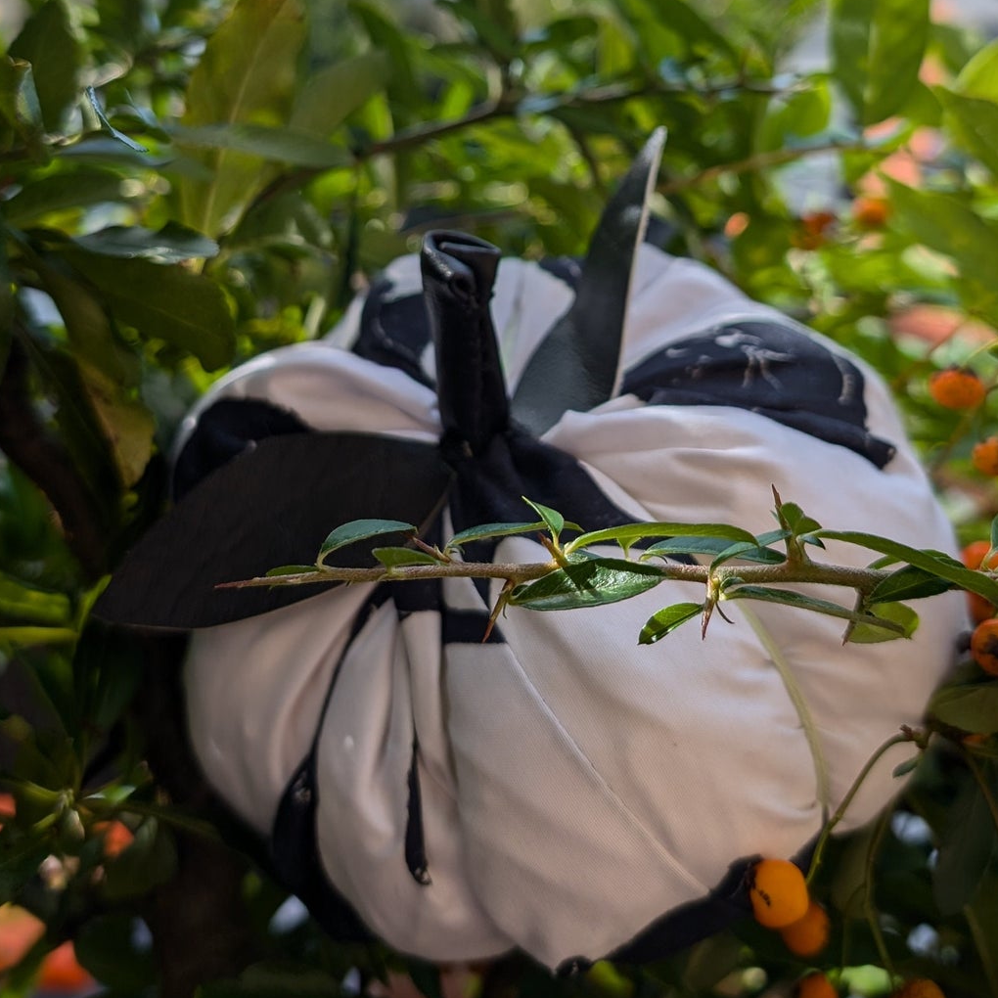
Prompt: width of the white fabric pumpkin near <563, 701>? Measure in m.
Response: 0.125 m

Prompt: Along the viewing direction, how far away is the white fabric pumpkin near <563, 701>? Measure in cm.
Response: 29.7 cm

